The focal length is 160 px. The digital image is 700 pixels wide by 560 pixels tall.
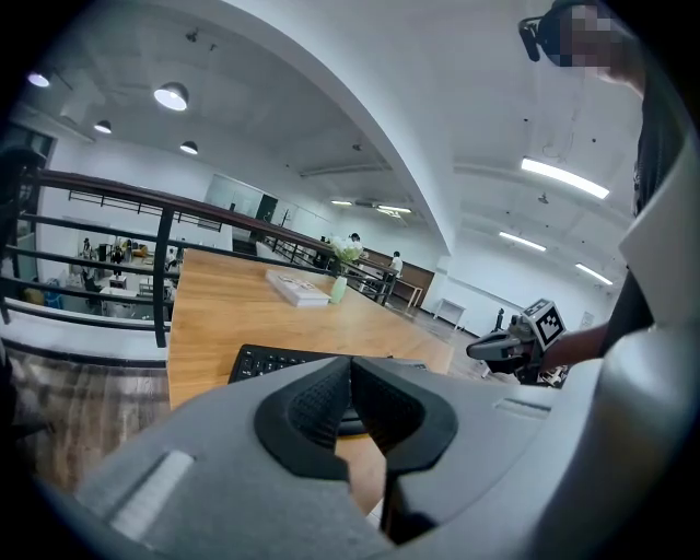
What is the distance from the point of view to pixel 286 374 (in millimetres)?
79

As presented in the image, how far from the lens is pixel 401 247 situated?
18.522 ft

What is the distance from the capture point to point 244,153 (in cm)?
378.5

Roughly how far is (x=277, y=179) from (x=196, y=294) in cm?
621.7

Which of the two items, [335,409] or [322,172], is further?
[322,172]

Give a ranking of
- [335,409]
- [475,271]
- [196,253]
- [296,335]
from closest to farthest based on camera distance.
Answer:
[335,409]
[296,335]
[196,253]
[475,271]

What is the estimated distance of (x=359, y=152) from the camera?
3.405m

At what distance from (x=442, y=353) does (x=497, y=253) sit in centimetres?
522.2

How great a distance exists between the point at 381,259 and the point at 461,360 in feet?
13.091

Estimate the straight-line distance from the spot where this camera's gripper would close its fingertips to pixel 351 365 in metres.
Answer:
0.011

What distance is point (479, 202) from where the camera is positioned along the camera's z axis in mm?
3157

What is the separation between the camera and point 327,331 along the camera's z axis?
0.479 m

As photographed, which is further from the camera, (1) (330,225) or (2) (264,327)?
(1) (330,225)

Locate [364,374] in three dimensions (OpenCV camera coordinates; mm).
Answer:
(9, 59, 92)

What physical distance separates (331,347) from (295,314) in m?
0.166

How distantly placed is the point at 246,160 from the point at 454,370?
722.8 centimetres

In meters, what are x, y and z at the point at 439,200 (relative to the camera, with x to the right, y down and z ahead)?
(1.666, -1.440, 2.678)

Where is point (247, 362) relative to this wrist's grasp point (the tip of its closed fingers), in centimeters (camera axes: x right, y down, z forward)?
(-17.0, 8.2, 11.3)

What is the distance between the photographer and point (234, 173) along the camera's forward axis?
4.032 metres

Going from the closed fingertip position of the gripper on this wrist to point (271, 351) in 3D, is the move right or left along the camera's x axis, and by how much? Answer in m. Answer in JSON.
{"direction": "left", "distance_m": 0.147}

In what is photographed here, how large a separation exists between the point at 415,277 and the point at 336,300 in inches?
203.21

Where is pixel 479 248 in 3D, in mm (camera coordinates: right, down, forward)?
(3927, -885, 4181)

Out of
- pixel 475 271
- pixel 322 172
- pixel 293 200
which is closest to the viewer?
pixel 475 271

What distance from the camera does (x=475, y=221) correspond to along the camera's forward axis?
3.895m

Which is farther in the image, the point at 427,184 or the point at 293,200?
the point at 293,200

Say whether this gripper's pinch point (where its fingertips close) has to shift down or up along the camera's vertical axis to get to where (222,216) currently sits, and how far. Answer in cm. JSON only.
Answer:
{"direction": "up", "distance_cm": 38.8}

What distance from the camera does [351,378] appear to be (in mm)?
102
